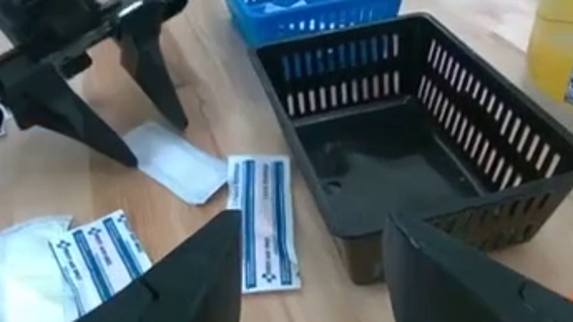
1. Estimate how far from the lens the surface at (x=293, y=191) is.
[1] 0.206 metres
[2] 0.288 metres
2
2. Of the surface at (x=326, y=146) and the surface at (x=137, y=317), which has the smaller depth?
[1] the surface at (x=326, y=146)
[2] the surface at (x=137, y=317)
2
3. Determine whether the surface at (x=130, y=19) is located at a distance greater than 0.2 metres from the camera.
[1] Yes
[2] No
1
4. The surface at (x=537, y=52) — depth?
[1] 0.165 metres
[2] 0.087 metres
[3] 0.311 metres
3
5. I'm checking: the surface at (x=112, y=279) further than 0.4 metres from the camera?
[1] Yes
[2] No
2
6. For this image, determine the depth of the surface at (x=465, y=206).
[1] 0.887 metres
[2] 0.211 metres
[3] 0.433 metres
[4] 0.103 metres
2
